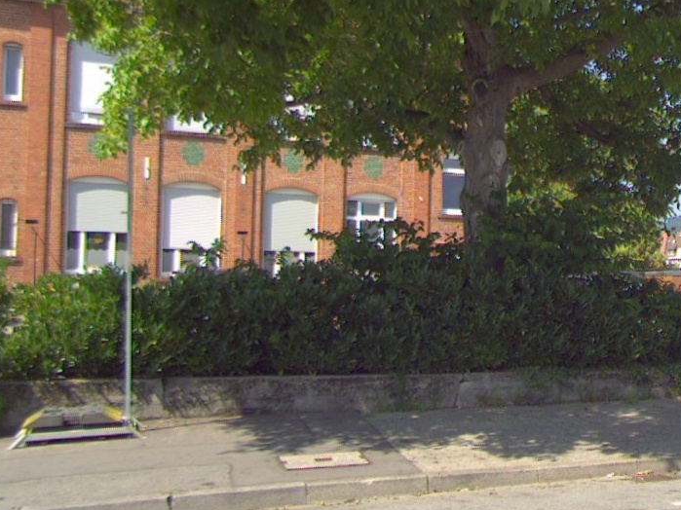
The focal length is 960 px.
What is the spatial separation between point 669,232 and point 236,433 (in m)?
5.92

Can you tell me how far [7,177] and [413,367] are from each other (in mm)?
21504

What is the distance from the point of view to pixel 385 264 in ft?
40.2

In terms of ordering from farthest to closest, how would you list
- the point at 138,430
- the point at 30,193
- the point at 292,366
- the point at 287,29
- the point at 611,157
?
the point at 30,193, the point at 611,157, the point at 287,29, the point at 292,366, the point at 138,430

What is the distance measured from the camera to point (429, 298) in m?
11.4

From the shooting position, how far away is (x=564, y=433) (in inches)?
381

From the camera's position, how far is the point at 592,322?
1173 cm

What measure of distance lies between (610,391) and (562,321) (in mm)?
1051

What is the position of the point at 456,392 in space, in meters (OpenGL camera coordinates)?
(1.38, -1.57, -11.34)

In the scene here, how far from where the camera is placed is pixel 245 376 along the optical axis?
35.7ft

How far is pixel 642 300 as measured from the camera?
488 inches

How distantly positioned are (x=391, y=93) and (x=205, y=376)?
3983 millimetres

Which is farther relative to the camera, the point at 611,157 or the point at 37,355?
the point at 611,157

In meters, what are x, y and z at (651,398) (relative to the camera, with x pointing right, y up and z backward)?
(3.75, -1.70, -11.20)

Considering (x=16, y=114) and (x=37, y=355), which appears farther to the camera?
(x=16, y=114)

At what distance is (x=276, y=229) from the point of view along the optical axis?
1248 inches

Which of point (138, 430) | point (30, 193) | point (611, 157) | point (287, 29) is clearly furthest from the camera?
point (30, 193)

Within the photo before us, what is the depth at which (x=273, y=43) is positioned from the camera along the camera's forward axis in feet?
33.9

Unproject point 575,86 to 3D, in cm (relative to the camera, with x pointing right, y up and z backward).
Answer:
(360, 252, -1447)

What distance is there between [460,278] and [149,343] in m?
3.95

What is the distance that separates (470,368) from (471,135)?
3.03 metres

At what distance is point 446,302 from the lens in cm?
1140
